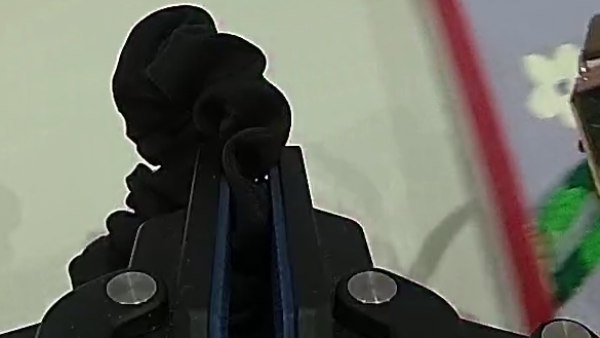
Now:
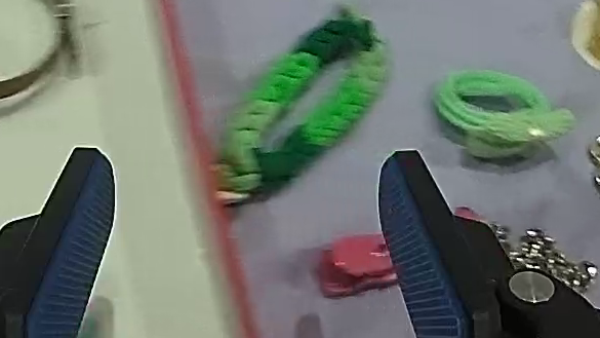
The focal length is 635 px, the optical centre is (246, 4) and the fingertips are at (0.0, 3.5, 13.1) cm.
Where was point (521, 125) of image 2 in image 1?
out of view
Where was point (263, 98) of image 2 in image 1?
[552, 228]
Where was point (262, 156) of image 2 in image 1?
[555, 279]
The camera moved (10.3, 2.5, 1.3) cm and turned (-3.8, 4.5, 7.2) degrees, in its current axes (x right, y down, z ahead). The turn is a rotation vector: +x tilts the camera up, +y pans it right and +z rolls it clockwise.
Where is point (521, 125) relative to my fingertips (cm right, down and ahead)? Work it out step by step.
In image 1: out of view, so can't triangulate
Depth ≈ 21.1 cm
Right of the camera ≈ 9.9 cm
Down from the camera ≈ 4.3 cm
From the fingertips = (right, down, depth) − fingertips = (9.9, 4.3, 21.1) − (0.0, 3.5, 13.1) = (9.9, 0.8, 8.0) cm
Would closing now pinch that exact spot? no
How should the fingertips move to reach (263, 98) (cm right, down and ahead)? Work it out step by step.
In image 1: (552, 228)
Lens distortion: too large to triangulate
Depth ≈ 21.3 cm
Right of the camera = (x − centre x) × depth / focal length = (263 − 246) × 21.3 / 635 = 0.6 cm
Down from the camera = (y − centre y) × depth / focal length = (98 − 4) × 21.3 / 635 = 3.2 cm
From the fingertips = (right, down, depth) − fingertips = (0.6, 3.2, 21.3) − (0.0, 3.5, 13.1) = (0.6, -0.3, 8.2) cm
Would closing now pinch that exact spot? no
